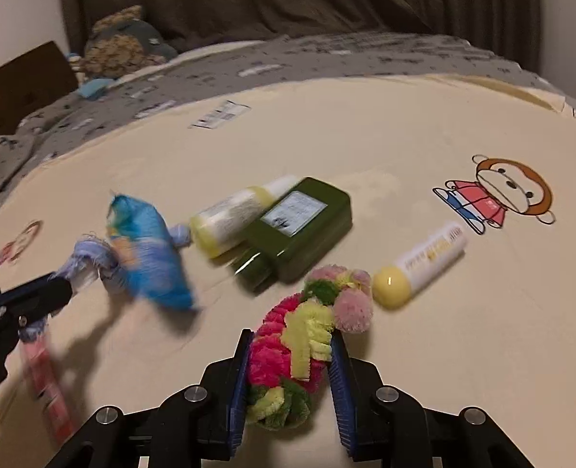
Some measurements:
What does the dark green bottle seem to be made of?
Plastic or glass
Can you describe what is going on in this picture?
A black gripper is reaching over a cream-coloured surface, with a fuzzy pink, yellow and green object between its fingers. Several other things lie around, including a dark green bottle, pale bottles with yellow caps and a crumpled blue item. A cartoon figure is printed on the surface to the right.
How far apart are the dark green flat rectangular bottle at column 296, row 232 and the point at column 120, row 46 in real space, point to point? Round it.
166 cm.
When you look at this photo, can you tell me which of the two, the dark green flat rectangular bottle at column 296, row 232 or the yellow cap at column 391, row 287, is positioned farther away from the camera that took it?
The dark green flat rectangular bottle.
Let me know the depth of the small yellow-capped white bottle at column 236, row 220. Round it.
18 cm.
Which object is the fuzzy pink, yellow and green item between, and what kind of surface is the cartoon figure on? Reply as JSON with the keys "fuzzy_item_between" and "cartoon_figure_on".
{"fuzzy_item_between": "the black gripper fingers", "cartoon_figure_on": "the cream-coloured surface"}
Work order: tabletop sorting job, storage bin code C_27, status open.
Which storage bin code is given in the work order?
The storage bin code is C_27.
